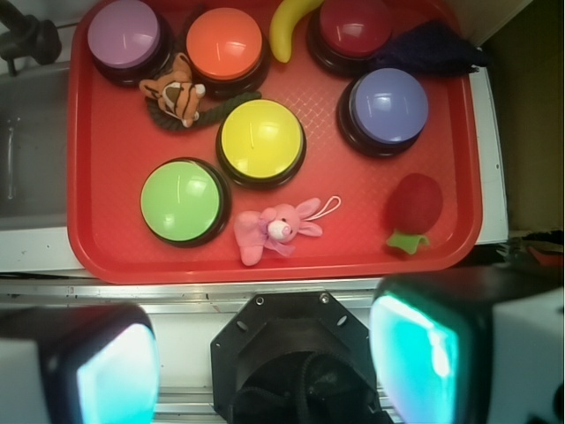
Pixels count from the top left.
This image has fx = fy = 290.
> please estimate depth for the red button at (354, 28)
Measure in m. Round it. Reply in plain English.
The camera is 0.29 metres from the red button at (354, 28).
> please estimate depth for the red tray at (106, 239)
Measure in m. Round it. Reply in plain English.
The camera is 0.31 metres from the red tray at (106, 239).
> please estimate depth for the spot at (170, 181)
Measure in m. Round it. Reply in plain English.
The camera is 0.28 metres from the spot at (170, 181).
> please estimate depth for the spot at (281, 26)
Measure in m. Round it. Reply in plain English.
The camera is 0.30 metres from the spot at (281, 26).
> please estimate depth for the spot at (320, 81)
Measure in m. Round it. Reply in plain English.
The camera is 0.32 metres from the spot at (320, 81).
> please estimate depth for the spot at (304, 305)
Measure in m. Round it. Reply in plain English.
The camera is 0.29 metres from the spot at (304, 305).
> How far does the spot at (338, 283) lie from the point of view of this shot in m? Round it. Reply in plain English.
Close to 0.30 metres.
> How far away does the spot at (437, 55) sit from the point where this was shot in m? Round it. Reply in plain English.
The depth is 0.29 metres.
